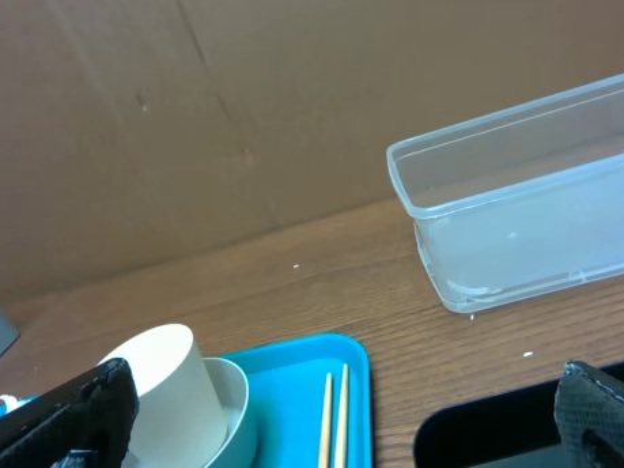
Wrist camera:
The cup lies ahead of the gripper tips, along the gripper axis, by 126 millimeters.
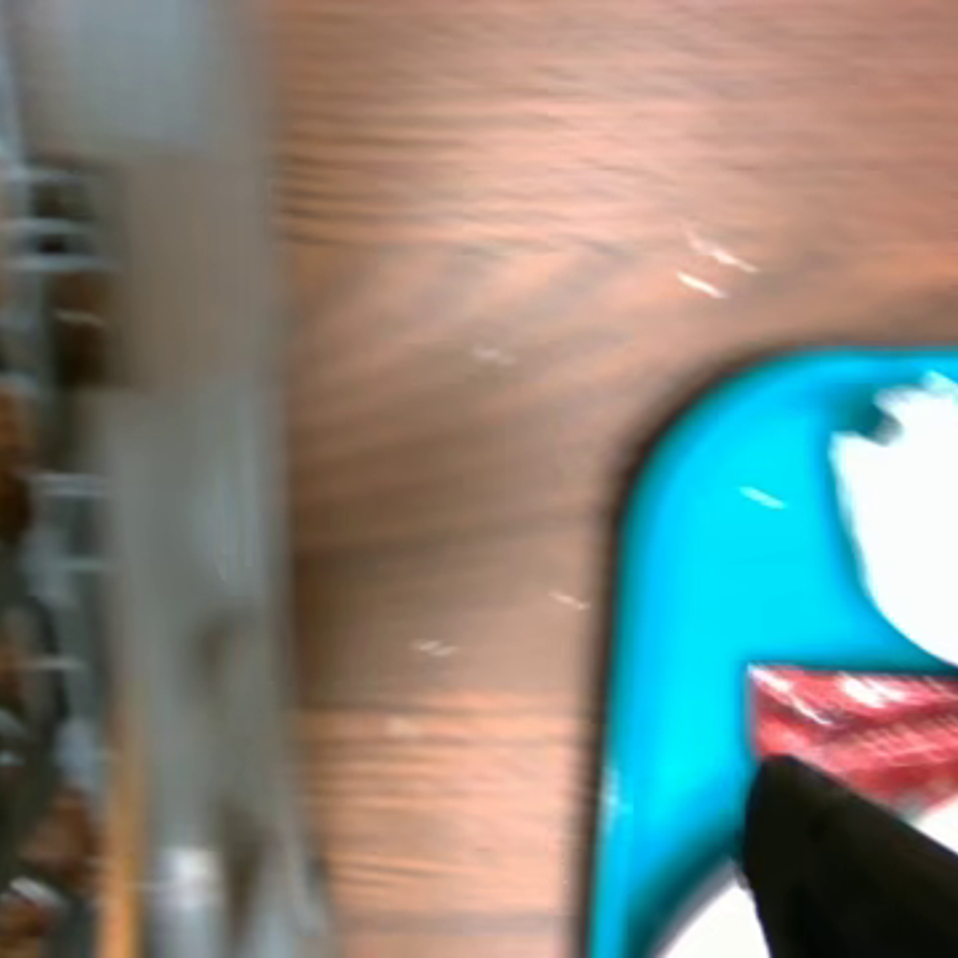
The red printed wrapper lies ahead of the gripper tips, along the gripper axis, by 100 millimeters.
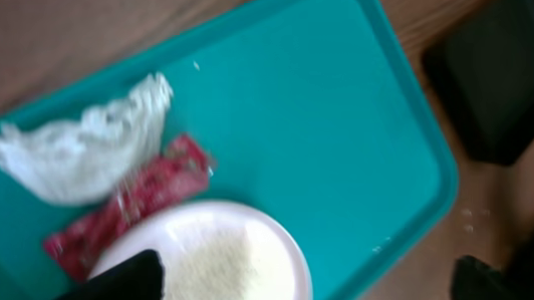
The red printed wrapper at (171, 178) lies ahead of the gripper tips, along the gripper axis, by 147 millimeters.
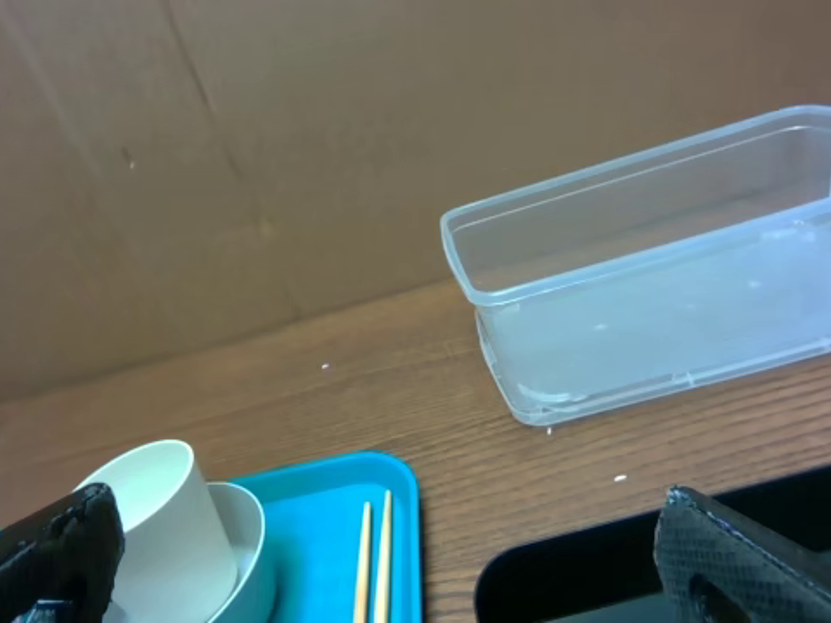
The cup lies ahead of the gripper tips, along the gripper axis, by 126 millimeters.
